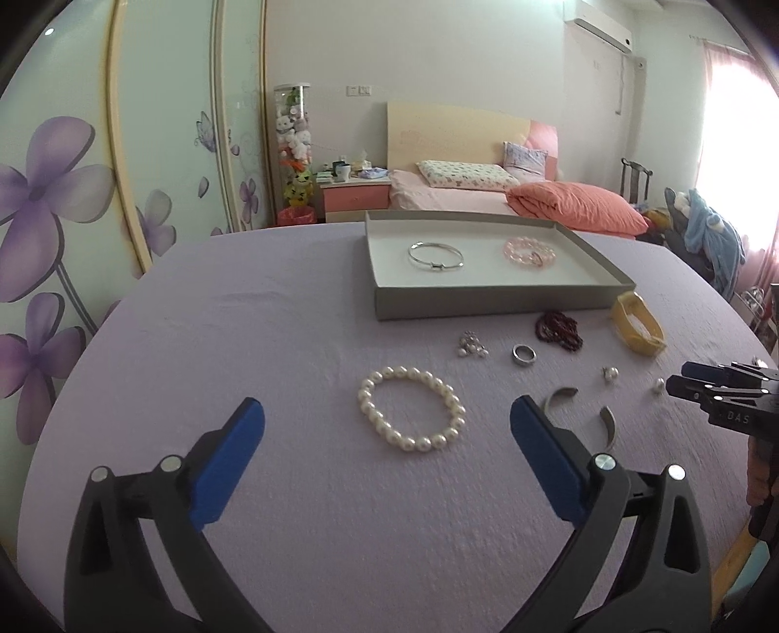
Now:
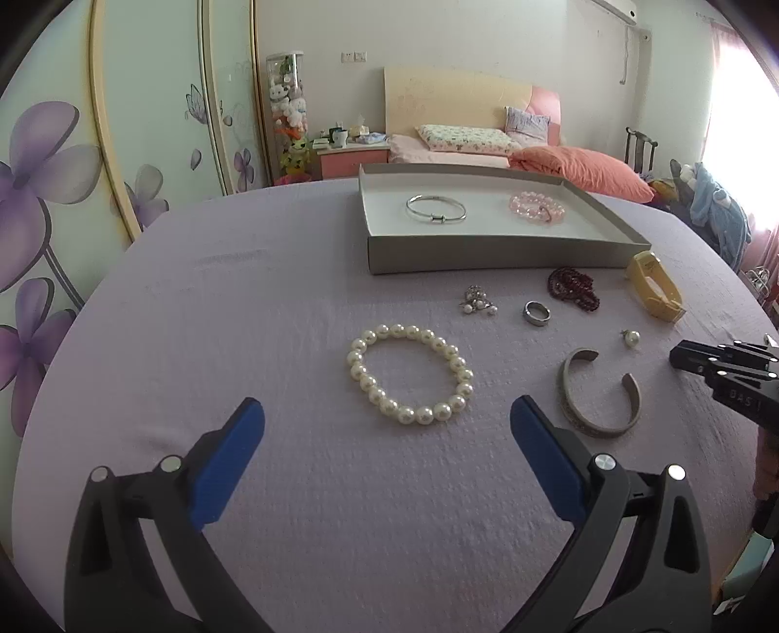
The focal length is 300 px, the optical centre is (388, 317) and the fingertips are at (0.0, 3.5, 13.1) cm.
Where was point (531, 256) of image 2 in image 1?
[521, 302]
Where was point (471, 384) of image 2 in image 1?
[463, 418]
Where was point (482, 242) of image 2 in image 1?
[476, 293]
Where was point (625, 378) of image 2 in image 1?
[603, 411]
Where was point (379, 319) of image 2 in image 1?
[384, 361]
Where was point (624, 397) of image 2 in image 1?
[601, 427]
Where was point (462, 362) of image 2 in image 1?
[455, 399]
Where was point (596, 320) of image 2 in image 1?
[578, 359]
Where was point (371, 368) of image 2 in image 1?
[378, 404]
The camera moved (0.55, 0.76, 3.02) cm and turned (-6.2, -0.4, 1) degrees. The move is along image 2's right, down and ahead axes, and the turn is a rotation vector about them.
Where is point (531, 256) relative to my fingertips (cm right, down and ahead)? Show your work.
In image 1: (521, 302)
Lens distortion: too large to triangulate
Estimated depth ~ 23.7 cm
Right of the camera ~ 12.5 cm
Down from the camera ~ -5.3 cm
From the fingertips = (right, down, depth) - fingertips = (12.5, -5.3, 23.7) - (0.0, 3.5, 13.1) = (12.5, -8.8, 10.6) cm
Between the fingers? no
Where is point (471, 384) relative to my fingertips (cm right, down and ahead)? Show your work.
In image 1: (463, 418)
Lens distortion: small
Without the rotation = (463, 418) rotated by (6.2, 0.4, -1) degrees = (464, 382)
Shift in x = 464 - 471 = -7 px, too small to triangulate
Estimated depth ~ 15.7 cm
Right of the camera ~ 4.5 cm
Down from the camera ~ 3.7 cm
From the fingertips = (right, down, depth) - fingertips = (4.5, 3.7, 15.7) - (0.0, 3.5, 13.1) = (4.5, 0.2, 2.6) cm
Between the fingers? no
